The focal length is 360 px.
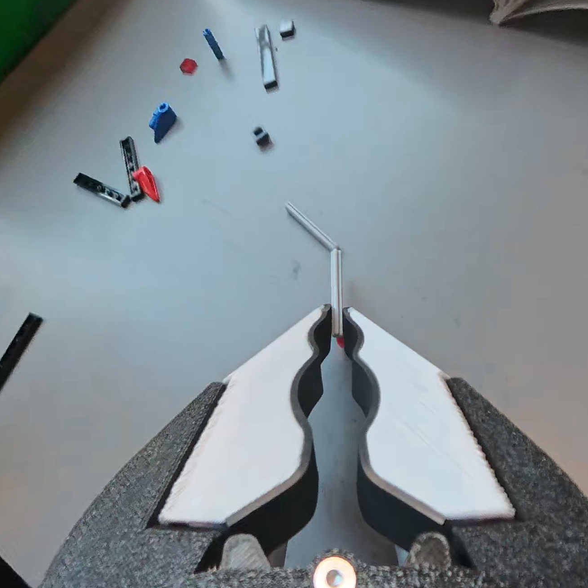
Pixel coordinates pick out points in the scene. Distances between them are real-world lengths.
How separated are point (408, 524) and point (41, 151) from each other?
33.2cm

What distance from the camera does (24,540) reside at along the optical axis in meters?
0.176

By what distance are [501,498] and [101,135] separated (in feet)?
1.000

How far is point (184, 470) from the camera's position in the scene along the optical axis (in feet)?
0.230

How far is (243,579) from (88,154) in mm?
288

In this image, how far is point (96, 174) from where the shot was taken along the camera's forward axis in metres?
0.264

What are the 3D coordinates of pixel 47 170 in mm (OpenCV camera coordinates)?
(-161, -78, 283)

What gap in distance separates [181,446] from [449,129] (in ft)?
0.599

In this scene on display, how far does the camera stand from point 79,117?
0.294 meters

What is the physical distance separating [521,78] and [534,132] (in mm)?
32

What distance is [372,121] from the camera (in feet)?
0.657

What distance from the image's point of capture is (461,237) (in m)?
0.157

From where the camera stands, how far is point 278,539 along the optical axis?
0.220 ft

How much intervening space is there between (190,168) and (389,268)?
13.8 centimetres

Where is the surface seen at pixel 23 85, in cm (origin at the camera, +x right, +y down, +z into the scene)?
(-20.2, -15.3, 33.6)

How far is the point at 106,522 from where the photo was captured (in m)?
0.062

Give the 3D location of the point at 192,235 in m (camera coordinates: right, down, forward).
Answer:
(-0.053, -0.029, 0.215)

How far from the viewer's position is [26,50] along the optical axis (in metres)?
0.348
